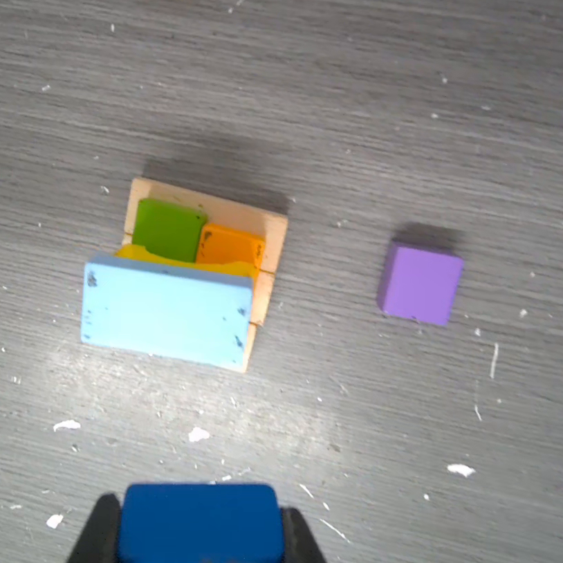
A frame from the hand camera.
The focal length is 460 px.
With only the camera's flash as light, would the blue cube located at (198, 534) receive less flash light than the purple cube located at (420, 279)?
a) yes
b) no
b
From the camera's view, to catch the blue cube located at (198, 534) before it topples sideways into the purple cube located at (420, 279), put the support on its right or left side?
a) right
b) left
a
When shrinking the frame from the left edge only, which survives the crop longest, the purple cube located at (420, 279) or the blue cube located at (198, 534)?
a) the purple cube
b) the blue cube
a
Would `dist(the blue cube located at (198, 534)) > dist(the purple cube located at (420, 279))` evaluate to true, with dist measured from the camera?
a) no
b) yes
a
